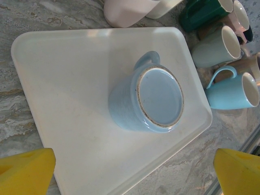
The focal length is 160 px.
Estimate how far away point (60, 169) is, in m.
0.21
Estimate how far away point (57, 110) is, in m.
0.23
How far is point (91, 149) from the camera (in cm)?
24.2
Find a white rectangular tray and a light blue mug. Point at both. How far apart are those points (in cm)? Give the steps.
White rectangular tray: at (69, 81), depth ≈ 24.5 cm
Light blue mug: at (150, 99), depth ≈ 21.8 cm
Gap in the image plane ≈ 12.4 cm
Depth gap = 24.5 - 21.8 = 2.7 cm
Total distance = √(gap in the image plane² + depth gap²) = √(12.4² + 2.7²) = 12.7 cm
